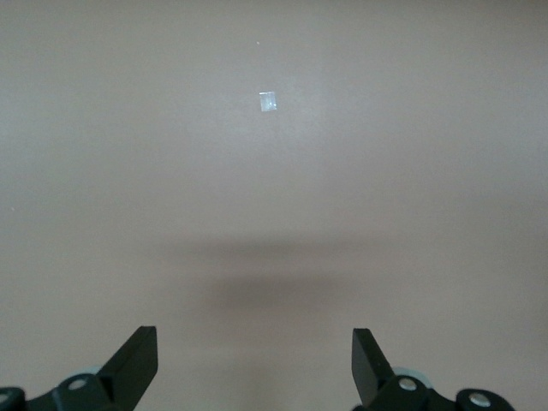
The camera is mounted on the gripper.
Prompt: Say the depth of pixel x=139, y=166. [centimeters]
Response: Around 55.8 centimeters.

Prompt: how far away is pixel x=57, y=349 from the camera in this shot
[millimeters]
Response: Around 612 millimeters.

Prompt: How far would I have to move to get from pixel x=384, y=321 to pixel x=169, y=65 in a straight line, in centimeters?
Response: Around 57.5 centimeters.

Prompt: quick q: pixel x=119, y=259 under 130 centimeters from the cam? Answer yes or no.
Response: Yes.

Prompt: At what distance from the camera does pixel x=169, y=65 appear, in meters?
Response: Around 0.531 meters.

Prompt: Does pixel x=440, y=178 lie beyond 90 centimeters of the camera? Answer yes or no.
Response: No.

